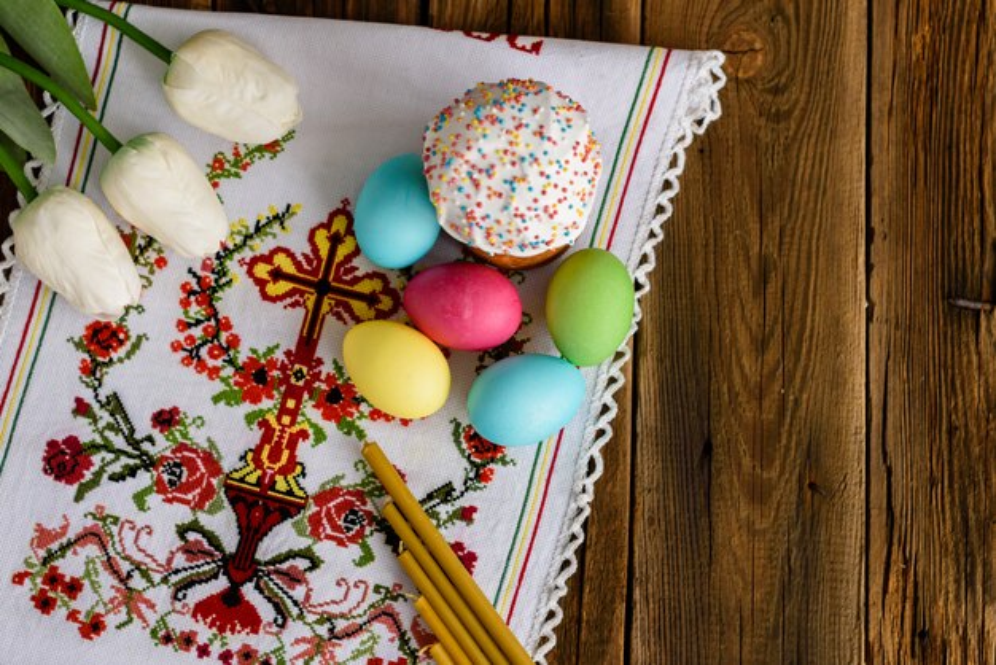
In this picture, how far from the camera is the green egg seen at (589, 306)?
a. 43.0 cm
b. 77.0 cm
Answer: b
Please report the distance between the lens and the yellow egg seen at (396, 368).
a. 21.4 cm
b. 77.1 cm
c. 40.6 cm
d. 11.3 cm
Answer: b
what is distance of the easter cake to the camera
a. 73.6 cm
b. 34.4 cm
Answer: a
i need the depth for the pink egg seen at (463, 306)
a. 37.7 cm
b. 77.0 cm
Answer: b
What is the Euclidean distance between the green egg seen at (589, 306) and the blue egg seen at (525, 398)?
a. 14.6 cm
b. 5.3 cm
c. 8.8 cm
Answer: b
How far does the point at (673, 560) lie from the point of view of this shot?
a. 43.3 cm
b. 161.0 cm
c. 22.4 cm
d. 83.5 cm
Answer: d
